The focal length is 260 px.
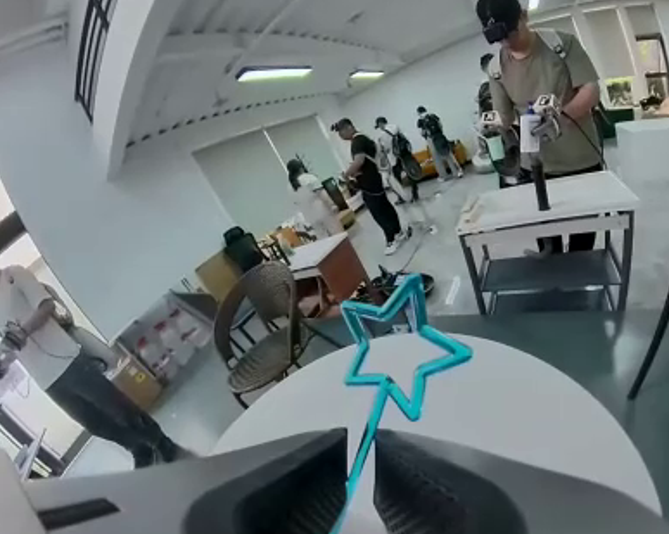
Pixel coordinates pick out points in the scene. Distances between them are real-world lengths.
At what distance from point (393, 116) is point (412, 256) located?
395.9cm

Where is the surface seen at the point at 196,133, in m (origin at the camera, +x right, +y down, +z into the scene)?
(-2.195, -2.124, 3.786)

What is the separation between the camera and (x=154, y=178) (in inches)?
130.71

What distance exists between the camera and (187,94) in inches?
109.66

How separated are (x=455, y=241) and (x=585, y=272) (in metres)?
1.818

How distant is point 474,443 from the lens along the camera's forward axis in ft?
0.621

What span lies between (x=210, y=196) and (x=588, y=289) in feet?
14.832

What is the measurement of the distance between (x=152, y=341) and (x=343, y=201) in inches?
151.92

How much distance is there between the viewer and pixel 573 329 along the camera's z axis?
0.809 metres

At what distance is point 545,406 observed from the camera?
6.90 inches

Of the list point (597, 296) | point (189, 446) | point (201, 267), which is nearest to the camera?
point (597, 296)

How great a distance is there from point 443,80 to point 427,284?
4.608 meters

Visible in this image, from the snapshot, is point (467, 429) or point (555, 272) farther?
point (555, 272)

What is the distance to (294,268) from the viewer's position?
1.793 m

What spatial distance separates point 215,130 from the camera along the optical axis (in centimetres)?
401.0

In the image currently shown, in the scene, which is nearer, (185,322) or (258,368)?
(258,368)

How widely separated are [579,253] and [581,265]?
0.104m

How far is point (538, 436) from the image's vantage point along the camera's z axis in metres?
0.158

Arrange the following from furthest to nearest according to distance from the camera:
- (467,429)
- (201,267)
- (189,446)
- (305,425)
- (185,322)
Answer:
(201,267) → (185,322) → (189,446) → (305,425) → (467,429)

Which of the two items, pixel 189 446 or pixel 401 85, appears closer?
pixel 189 446

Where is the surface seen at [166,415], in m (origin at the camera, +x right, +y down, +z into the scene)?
(-1.582, 1.298, 1.970)

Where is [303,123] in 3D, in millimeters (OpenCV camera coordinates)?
(-696, -3033, 5280)

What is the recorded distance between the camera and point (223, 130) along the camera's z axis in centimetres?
411.9
